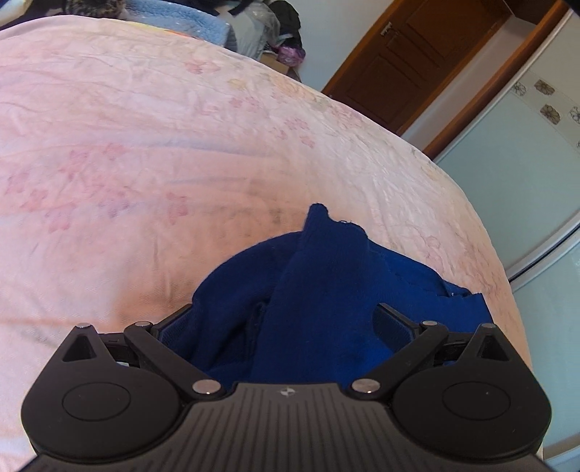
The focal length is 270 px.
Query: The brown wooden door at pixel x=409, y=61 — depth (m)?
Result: 1.800 metres.
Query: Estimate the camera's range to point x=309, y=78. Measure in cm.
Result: 201.9 centimetres.
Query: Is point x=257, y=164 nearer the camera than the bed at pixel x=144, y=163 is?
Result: No.
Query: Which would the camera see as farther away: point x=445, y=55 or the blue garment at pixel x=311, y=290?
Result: Point x=445, y=55.
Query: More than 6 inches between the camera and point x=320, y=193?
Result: Yes.
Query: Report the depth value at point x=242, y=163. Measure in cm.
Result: 23.9 centimetres.
